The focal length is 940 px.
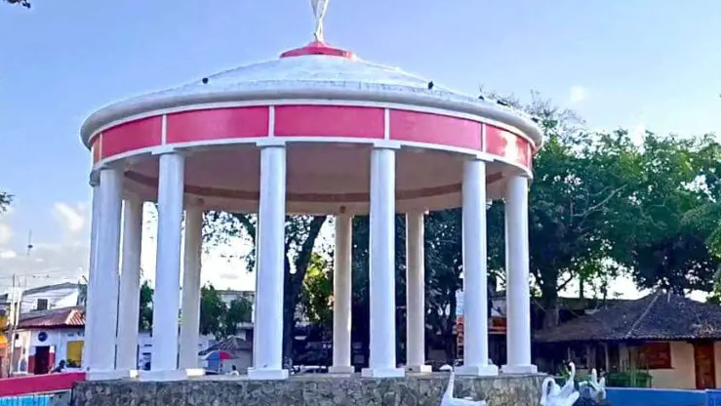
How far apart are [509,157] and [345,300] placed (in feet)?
22.5

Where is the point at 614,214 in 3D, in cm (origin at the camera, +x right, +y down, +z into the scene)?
(1021, 45, 3804)

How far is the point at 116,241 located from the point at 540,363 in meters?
29.4

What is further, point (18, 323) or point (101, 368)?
point (18, 323)

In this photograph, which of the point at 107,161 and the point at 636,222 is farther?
the point at 636,222

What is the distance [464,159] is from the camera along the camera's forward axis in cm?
1715

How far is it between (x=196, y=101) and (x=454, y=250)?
24.9 m

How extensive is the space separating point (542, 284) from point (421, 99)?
2674 cm

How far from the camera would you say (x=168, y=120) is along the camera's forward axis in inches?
641

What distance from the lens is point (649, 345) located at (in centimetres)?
3794

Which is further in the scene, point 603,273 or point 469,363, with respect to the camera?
point 603,273

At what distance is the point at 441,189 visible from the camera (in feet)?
72.9

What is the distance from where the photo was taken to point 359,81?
52.8 ft

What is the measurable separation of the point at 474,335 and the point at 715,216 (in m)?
18.5

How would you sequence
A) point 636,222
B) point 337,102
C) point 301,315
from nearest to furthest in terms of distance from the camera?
point 337,102 → point 636,222 → point 301,315

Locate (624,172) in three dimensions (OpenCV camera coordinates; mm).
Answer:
(10672, -1245, 38100)

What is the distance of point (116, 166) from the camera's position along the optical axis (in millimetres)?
17487

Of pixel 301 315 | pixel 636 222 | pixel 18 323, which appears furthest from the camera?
pixel 18 323

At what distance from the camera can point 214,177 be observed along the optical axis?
21.2m

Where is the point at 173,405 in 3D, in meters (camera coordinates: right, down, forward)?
(-2.99, 3.23, 15.08)

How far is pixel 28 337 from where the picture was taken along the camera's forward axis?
61598mm

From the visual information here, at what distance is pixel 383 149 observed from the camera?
16.0 meters

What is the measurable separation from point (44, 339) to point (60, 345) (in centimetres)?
104
